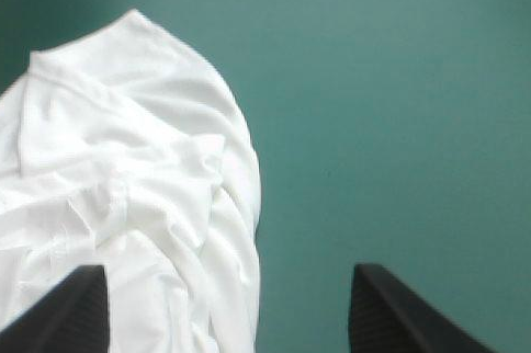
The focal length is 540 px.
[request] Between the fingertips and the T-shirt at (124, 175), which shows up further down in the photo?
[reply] the fingertips
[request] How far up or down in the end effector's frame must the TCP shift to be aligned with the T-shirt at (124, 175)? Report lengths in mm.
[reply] down 74 millimeters
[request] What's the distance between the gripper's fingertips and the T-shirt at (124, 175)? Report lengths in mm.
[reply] 271 millimeters
